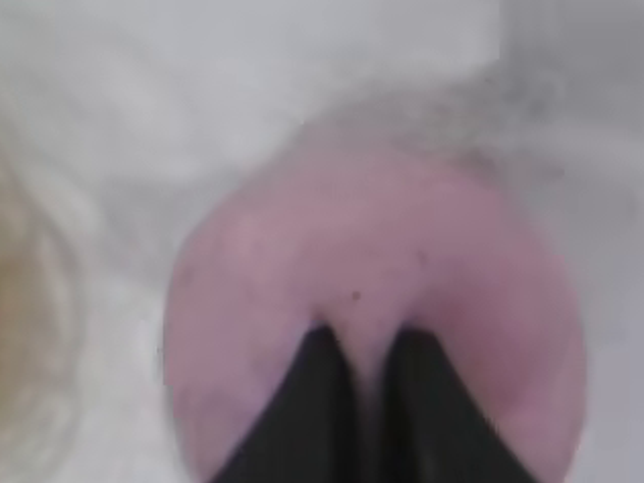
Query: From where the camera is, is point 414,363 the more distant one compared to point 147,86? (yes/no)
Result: No
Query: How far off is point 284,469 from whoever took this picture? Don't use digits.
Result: Ninety-one millimetres
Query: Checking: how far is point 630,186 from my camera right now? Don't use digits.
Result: Two hundred seventeen millimetres
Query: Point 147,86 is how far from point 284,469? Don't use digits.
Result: One hundred forty-eight millimetres
